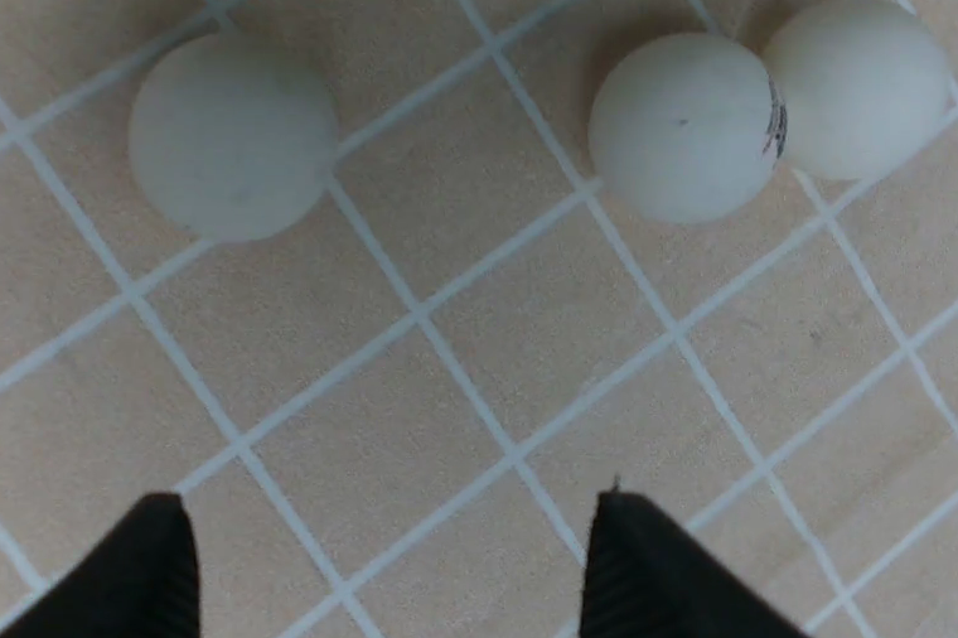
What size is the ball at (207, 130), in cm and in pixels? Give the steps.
Real span: about 3.8 cm
Opposite edges: (133, 105), (330, 171)
Span in pixels = sqrt((330 - 133)^2 + (171 - 105)^2) = 208 px
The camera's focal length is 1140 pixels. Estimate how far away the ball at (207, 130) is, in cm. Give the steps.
Depth = focal length * real span / span in pixels = 1140 * 3.8 / 208 = 20.8 cm
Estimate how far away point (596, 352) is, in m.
0.259
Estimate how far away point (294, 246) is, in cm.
24.3
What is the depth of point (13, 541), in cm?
22.8
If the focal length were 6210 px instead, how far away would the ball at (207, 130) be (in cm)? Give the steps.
Depth = focal length * real span / span in pixels = 6210 * 3.8 / 208 = 113.5 cm
